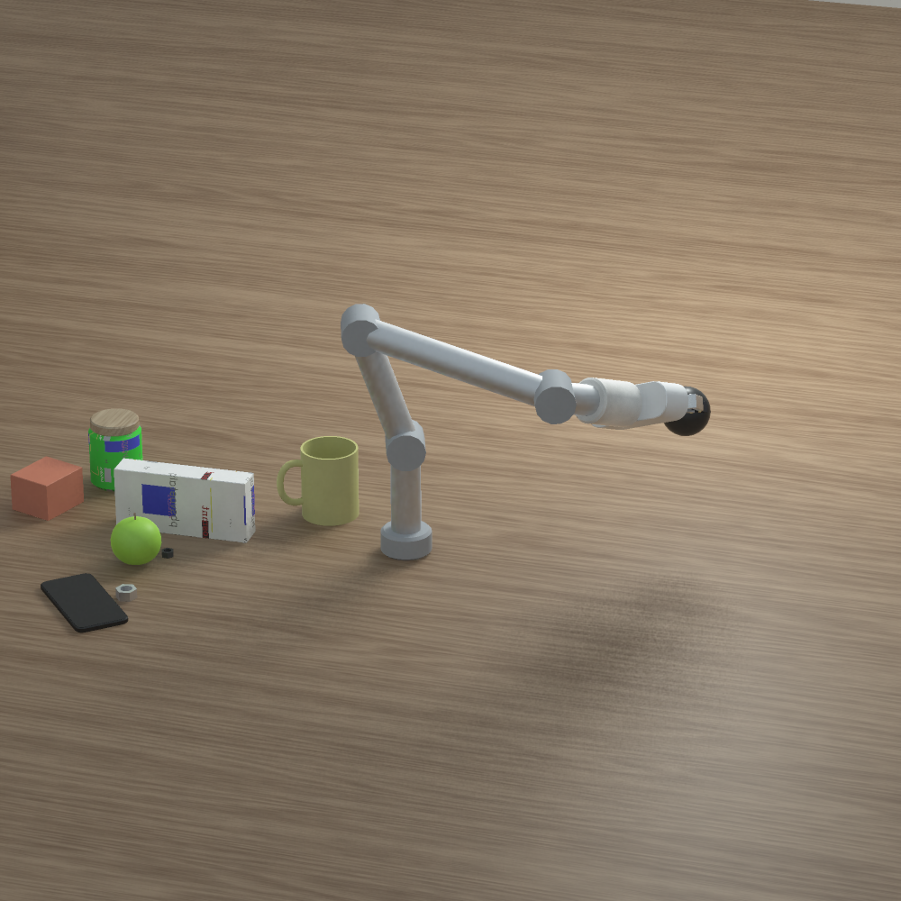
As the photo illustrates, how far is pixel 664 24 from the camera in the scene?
710.1cm

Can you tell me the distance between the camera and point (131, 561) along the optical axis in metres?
4.831

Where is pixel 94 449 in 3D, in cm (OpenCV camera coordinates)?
(-51.3, -0.2, 505.2)

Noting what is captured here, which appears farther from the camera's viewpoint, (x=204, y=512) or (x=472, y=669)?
(x=204, y=512)

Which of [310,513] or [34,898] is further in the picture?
[310,513]

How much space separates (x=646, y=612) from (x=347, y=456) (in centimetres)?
50.7

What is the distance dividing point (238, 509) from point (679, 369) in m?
0.899

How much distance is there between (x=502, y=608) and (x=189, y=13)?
2.752m

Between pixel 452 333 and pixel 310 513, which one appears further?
pixel 452 333

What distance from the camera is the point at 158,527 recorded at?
16.221 ft

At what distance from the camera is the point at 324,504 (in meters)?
4.954

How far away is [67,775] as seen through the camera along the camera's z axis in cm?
432.1

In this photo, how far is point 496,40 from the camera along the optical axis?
7.007 m

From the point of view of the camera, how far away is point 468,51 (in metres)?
6.943

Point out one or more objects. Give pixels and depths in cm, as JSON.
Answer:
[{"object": "box", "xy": [47, 488], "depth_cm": 496.3}, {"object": "jar", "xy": [113, 444], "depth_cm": 503.5}]

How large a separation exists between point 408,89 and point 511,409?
5.045 ft

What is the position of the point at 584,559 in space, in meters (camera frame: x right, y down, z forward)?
(0.186, 0.152, 4.865)

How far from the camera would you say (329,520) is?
4964 mm
